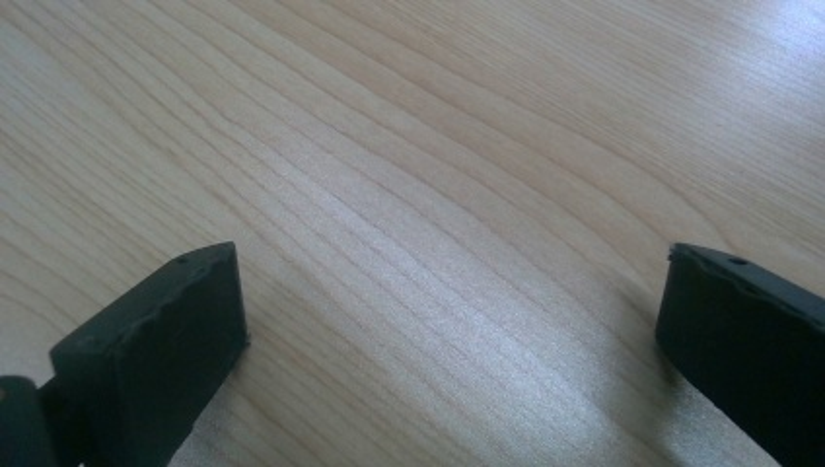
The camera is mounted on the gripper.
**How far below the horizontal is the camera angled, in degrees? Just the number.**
64

